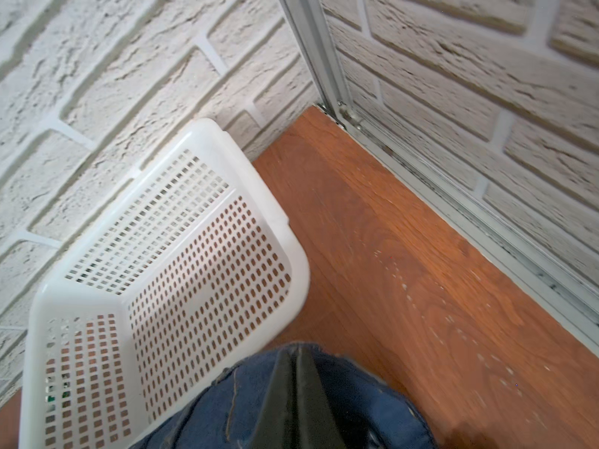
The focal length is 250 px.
Operator: does the spot at pixel (172, 246) sit further than 50 centimetres away from the lens
Write 1 for yes and 0 for no.
Robot: 0
Operator: does the spot at pixel (182, 326) sit further than 16 centimetres away from the lens
Write 1 for yes and 0 for no.
Robot: 1
Operator: does the spot at pixel (56, 188) sit further than 10 centimetres away from the lens
Write 1 for yes and 0 for no.
Robot: 1
Operator: does the spot at pixel (539, 16) sit further than 7 centimetres away from the lens
Write 1 for yes and 0 for no.
Robot: 1
Operator: does the spot at pixel (451, 189) sit further than 46 centimetres away from the lens
Write 1 for yes and 0 for no.
Robot: 0
Operator: does the spot at pixel (44, 333) sit further than 67 centimetres away from the lens
Write 1 for yes and 0 for no.
Robot: 0
